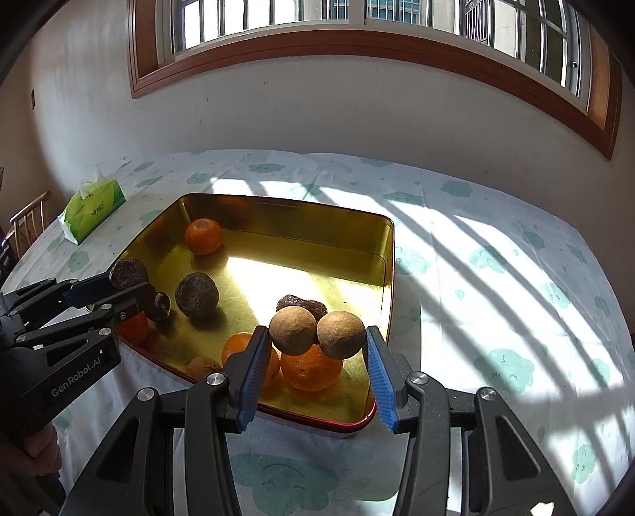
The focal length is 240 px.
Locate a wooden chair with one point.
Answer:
[28,226]

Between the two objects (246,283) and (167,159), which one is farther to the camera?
(167,159)

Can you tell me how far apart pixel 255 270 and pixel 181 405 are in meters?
0.172

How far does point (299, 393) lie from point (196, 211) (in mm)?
232

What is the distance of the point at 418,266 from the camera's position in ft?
0.767

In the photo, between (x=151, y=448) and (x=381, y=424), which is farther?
(x=381, y=424)

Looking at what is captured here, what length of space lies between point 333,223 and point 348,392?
5.95 inches

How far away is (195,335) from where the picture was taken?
0.585ft

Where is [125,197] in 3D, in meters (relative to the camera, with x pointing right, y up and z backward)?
(-0.392, 0.148, -0.370)

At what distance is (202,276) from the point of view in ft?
0.601

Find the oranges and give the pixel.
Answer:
(309, 370)

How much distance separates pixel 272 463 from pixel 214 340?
0.340 feet

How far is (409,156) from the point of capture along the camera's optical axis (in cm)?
50.0

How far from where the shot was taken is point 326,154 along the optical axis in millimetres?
436

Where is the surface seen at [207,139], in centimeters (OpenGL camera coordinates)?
(-33.1, 39.5, -61.2)

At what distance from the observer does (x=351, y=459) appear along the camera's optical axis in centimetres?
11.7

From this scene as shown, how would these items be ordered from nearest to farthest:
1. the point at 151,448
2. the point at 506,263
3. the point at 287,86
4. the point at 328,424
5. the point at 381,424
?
the point at 151,448
the point at 328,424
the point at 381,424
the point at 506,263
the point at 287,86

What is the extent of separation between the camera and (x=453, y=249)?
25.4cm

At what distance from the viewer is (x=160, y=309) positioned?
0.577ft
